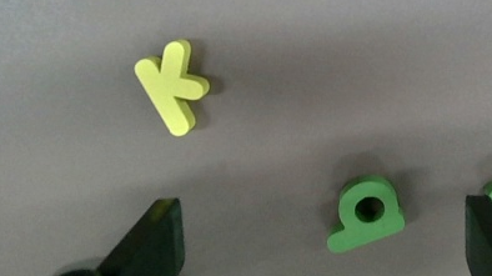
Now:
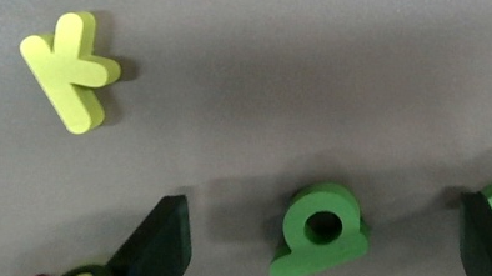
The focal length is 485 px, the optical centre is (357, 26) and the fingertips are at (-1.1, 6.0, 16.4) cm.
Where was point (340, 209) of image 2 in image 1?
[382, 196]
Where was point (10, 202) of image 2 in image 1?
[120, 191]
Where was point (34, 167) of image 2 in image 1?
[139, 163]
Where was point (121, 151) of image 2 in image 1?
[209, 149]
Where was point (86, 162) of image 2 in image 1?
[182, 158]
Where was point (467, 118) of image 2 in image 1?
[483, 112]
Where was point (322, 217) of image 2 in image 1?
[369, 201]
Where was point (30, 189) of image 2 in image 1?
[136, 180]
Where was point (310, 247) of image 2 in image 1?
[359, 225]
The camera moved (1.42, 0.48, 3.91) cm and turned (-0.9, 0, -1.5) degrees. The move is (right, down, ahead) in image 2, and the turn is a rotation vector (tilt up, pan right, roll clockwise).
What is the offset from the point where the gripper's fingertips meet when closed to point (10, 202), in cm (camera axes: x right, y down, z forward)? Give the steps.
Same point in image 1: (120, 191)
Lens distortion: small
With the camera's turn undone = (120, 191) rotated by (0.9, 0, 1.5) degrees = (117, 176)
Disparity in x = 117 - 10 = 107 px
Pixels from centre = 117 - 357 = -240 px
Depth = (focal length × move right - pixels from centre × move ahead) / disparity = (485 × 1.42 - (-240) × 3.91) / 107 = (688.7 - (-938.4)) / 107 = 1627.1 / 107 = 15.2 cm
Right of the camera ≈ -11.0 cm
Down from the camera ≈ 5.6 cm
From the fingertips = (right, down, depth) - fingertips = (-11.0, 5.6, 15.2) - (-1.1, 6.0, 16.4) = (-9.9, -0.4, -1.2) cm
Between the fingers? no
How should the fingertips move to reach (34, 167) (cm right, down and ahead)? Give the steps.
Same point in image 1: (139, 163)
Lens distortion: small
With the camera's turn undone = (139, 163) rotated by (0.9, 0, 1.5) degrees = (137, 149)
Disparity in x = 137 - 34 = 103 px
Pixels from centre = 137 - 357 = -220 px
Depth = (focal length × move right - pixels from centre × move ahead) / disparity = (485 × 1.42 - (-220) × 3.91) / 103 = (688.7 - (-860.2)) / 103 = 1548.9 / 103 = 15.0 cm
Right of the camera = (x - centre x) × depth / focal length = (34 - 357) × 15.0 / 485 = -10.0 cm
Down from the camera = (y - centre y) × depth / focal length = (167 - 26) × 15.0 / 485 = 4.4 cm
From the fingertips = (right, down, depth) - fingertips = (-10.0, 4.4, 15.0) - (-1.1, 6.0, 16.4) = (-8.9, -1.6, -1.4) cm
Between the fingers? no
